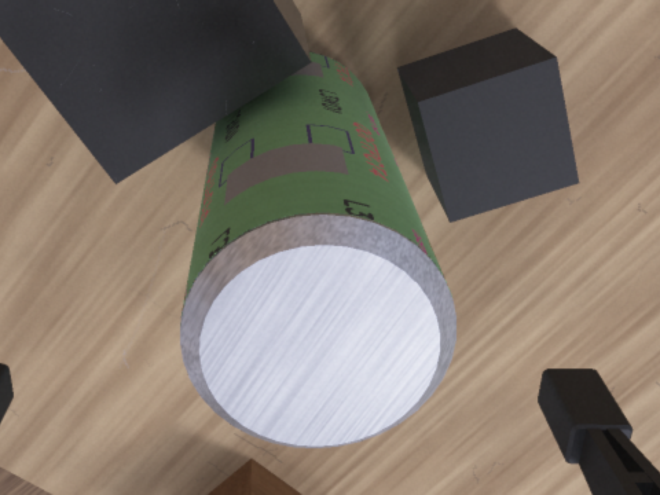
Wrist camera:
Is pixel (36, 87) more in the foreground than the block located at (149, 65)?
Answer:
no
Measure how far the cube located at (490, 123) and the can located at (312, 271) are from each other. (in metres) Number only.
Answer:
0.110
Which of the can located at (312, 271) and pixel (61, 283) is at the front, depth-wise?
Answer:
can located at (312, 271)
